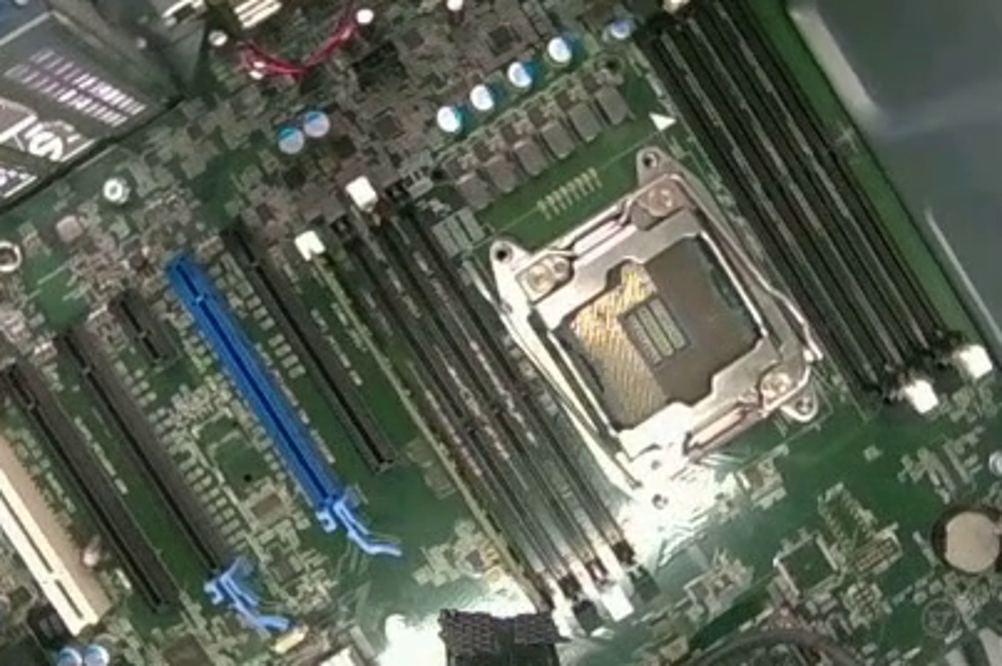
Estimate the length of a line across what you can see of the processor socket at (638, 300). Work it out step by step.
Physical size ≈ 8.4 cm
Opposite edges: (582, 226), (737, 432)
Size in the image = √((737 - 582)² + (432 - 226)²) = 258 px
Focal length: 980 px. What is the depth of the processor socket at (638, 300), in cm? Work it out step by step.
Distance from the camera = focal length × physical size / size in the image = 980 × 8.4 / 258 = 31.9 cm
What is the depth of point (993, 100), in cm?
25.4
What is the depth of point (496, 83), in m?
0.317
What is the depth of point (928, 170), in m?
0.299
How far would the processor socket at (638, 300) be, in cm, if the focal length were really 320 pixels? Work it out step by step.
Distance from the camera = focal length × physical size / size in the image = 320 × 8.4 / 258 = 10.4 cm
